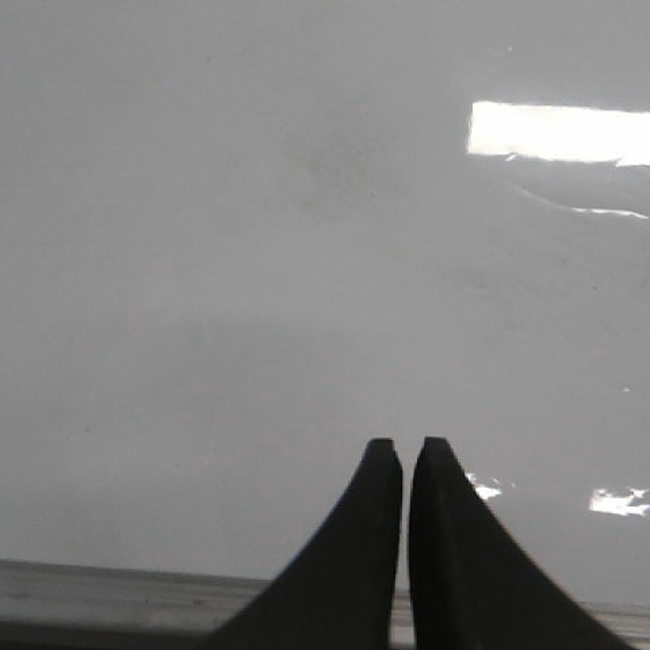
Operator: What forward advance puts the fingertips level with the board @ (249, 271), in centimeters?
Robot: 14.2 centimeters
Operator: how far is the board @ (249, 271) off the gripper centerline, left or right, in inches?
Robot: 2.3 inches left
